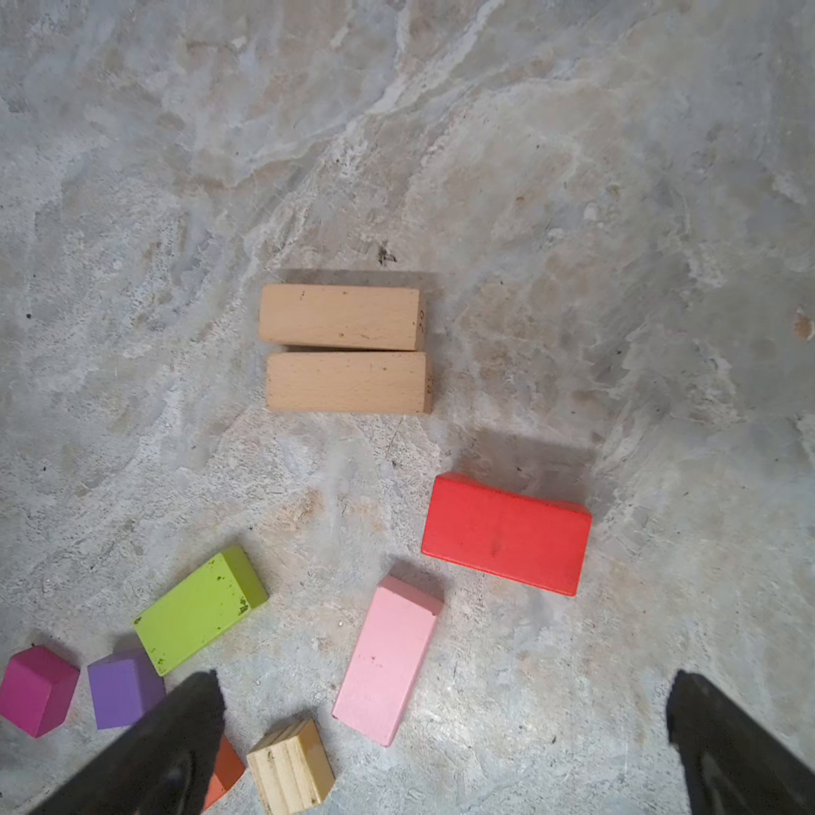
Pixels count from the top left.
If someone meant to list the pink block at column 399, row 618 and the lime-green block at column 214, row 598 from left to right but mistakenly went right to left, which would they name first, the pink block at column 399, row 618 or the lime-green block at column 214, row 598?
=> The pink block.
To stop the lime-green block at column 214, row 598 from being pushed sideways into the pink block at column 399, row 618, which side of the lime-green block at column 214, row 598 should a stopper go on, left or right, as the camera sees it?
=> Right.
